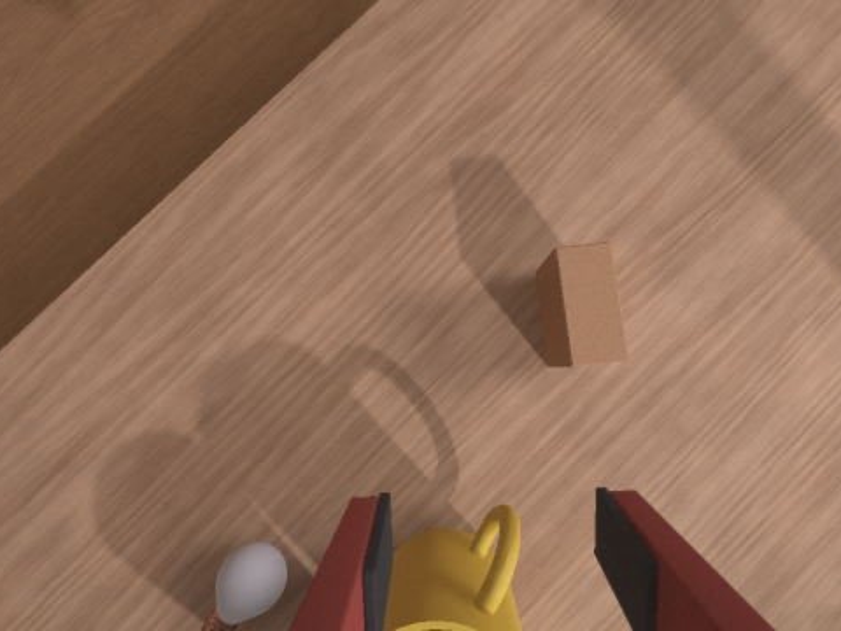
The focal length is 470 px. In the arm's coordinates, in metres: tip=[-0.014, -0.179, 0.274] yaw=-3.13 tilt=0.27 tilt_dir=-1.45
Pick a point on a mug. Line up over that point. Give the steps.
Mug: pixel (454, 577)
Where the gripper would land: (468, 420)
Error right in the picture ≈ -0.011 m
Error up in the picture ≈ -0.066 m
Picture right, in the arm's axes = (cos(yaw), sin(yaw)) = (cos(-3.13), sin(-3.13)) = (-1.000, -0.012)
Picture up, in the arm's axes = (-sin(yaw), cos(yaw)) = (0.012, -1.000)
Move = error right · picture right + error up · picture up = -0.011 · (-1.000, -0.012) + (-0.066) · (0.012, -1.000) = (0.010, 0.066) m
Target = tip + move = (-0.014, -0.179) + (0.010, 0.066) = (-0.004, -0.113) m
Distance to move = √(0.010² + 0.066²) = 0.067 m
Lined up before the move (within 0.02 m)? 0.067 ≥ 0.02, so no
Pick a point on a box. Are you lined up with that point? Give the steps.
Box: pixel (580, 307)
Where the gripper would land: (468, 420)
Error right in the picture ≈ 0.059 m
Error up in the picture ≈ 0.062 m
Picture right, in the arm's axes = (cos(yaw), sin(yaw)) = (cos(-3.13), sin(-3.13)) = (-1.000, -0.012)
Picture up, in the arm's axes = (-sin(yaw), cos(yaw)) = (0.012, -1.000)
Move = error right · picture right + error up · picture up = 0.059 · (-1.000, -0.012) + 0.062 · (0.012, -1.000) = (-0.058, -0.063) m
Target = tip + move = (-0.014, -0.179) + (-0.058, -0.063) = (-0.072, -0.242) m
Distance to move = √((-0.058)² + (-0.063)²) = 0.086 m
Lined up (within 0.02 m)? 0.086 ≥ 0.02, so no
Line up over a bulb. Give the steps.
Bulb: pixel (247, 586)
Where the gripper would land: (468, 420)
Error right in the picture ≈ -0.125 m
Error up in the picture ≈ -0.082 m
Picture right, in the arm's axes = (cos(yaw), sin(yaw)) = (cos(-3.13), sin(-3.13)) = (-1.000, -0.012)
Picture up, in the arm's axes = (-sin(yaw), cos(yaw)) = (0.012, -1.000)
Move = error right · picture right + error up · picture up = -0.125 · (-1.000, -0.012) + (-0.082) · (0.012, -1.000) = (0.124, 0.084) m
Target = tip + move = (-0.014, -0.179) + (0.124, 0.084) = (0.110, -0.095) m
Distance to move = √(0.124² + 0.084²) = 0.150 m
Lined up before the move (within 0.02 m)? 0.150 ≥ 0.02, so no
